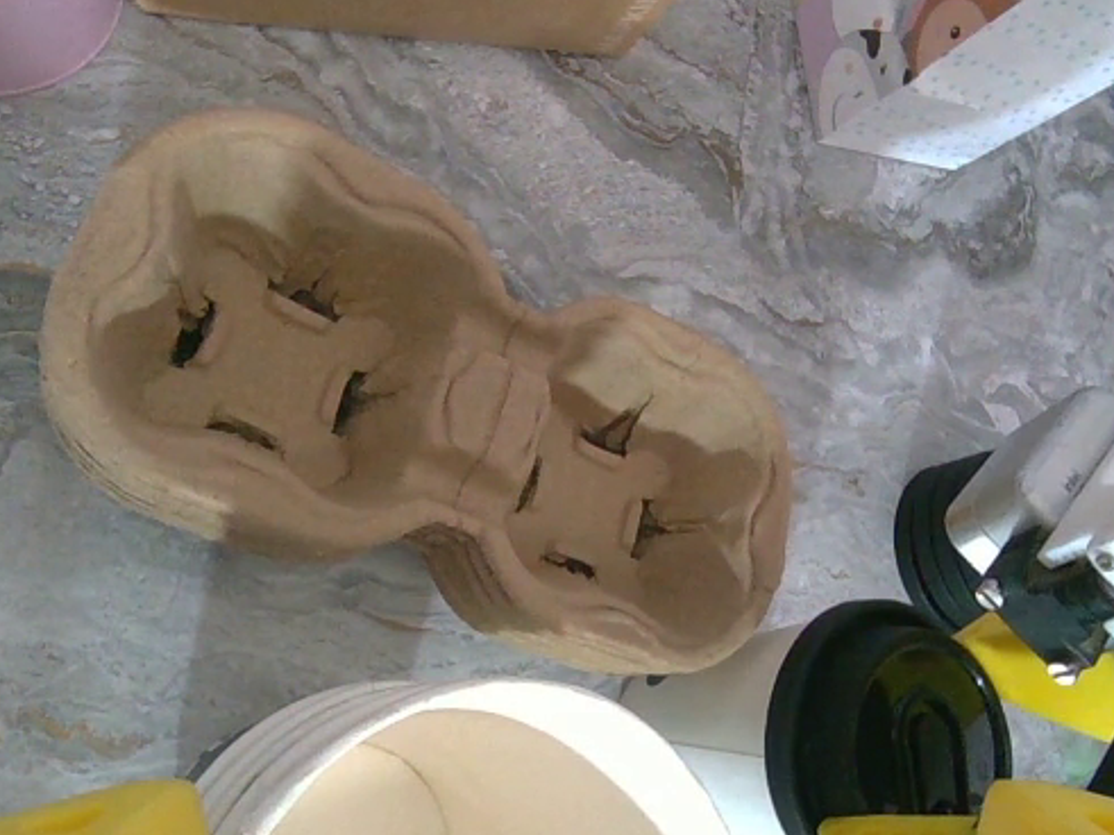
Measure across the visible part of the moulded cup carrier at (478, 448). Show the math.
Actual size ≈ 21.2 cm
Opposite edges: (77, 238), (770, 602)
Size in the image = sqrt((770 - 77)^2 + (602 - 238)^2) = 783 px
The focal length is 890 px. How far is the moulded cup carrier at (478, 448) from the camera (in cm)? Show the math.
Depth = focal length * actual size / size in the image = 890 * 21.2 / 783 = 24.1 cm
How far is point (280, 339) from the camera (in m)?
0.261
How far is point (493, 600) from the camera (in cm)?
24.9
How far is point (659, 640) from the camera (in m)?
0.257
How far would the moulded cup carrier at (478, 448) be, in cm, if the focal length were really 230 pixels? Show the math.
Depth = focal length * actual size / size in the image = 230 * 21.2 / 783 = 6.2 cm
